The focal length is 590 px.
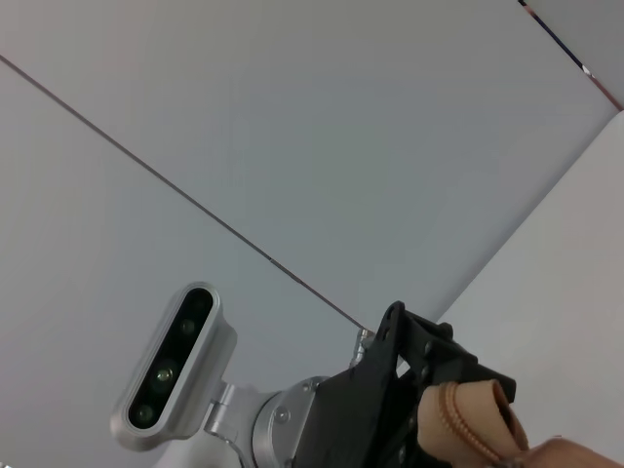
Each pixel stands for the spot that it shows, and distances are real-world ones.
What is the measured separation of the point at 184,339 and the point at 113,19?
46.1 cm

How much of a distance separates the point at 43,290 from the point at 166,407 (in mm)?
480

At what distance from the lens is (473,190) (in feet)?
2.298

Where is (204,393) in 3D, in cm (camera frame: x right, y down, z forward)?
(-5.0, 6.9, 25.8)

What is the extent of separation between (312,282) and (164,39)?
1.015ft

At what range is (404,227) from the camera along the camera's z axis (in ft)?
2.291

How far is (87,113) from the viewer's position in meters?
0.609

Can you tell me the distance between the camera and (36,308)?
2.117ft

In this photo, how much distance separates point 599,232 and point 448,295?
203 millimetres

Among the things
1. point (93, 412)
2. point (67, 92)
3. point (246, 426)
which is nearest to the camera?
point (246, 426)

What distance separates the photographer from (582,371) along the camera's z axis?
0.486 m

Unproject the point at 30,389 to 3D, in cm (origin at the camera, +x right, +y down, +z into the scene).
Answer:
(-32.1, 17.2, 66.5)

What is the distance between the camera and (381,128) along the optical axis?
26.20 inches

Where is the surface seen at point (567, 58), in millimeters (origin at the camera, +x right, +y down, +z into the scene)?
(281, -201, 674)

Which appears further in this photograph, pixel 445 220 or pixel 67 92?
pixel 445 220

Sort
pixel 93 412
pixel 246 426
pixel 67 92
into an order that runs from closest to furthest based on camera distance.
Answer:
pixel 246 426
pixel 67 92
pixel 93 412

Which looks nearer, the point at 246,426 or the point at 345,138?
the point at 246,426

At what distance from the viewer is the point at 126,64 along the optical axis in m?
0.605

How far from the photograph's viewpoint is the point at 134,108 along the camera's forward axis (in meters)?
0.615

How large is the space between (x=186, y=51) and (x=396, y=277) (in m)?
0.348

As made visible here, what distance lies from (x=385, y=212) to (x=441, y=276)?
0.110m

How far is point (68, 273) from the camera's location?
2.108 feet
